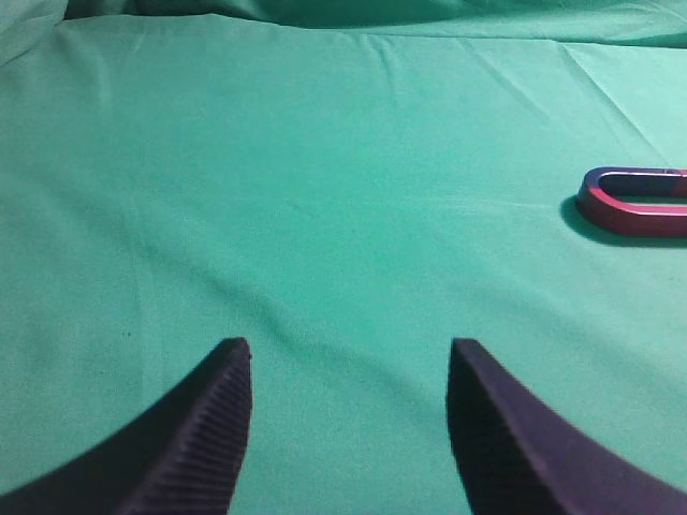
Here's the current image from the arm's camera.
What's the z-distance of pixel (426,115) from the camera? Measure in cm. Tell me briefly.
Somewhere near 44.0cm.
So how far away from us is the red magnet at (634,214) in this picture? Measure in cm. Tell me briefly.
Depth: 32.3cm.
Now determine: pixel (181,413) or pixel (413,38), which is farther from the camera? Tell me briefly.
Pixel (413,38), I'd say.
What's the depth to pixel (133,382)? Measure in cm. Tell me briefly.
23.2cm or so.
Which lies at a shorter distance from the camera: pixel (46,425) or pixel (344,258)? Answer in a sentence.
It's pixel (46,425).
I'd like the distance from the camera to pixel (664,47). Measure in cm. Tell me briefly.
59.7cm.
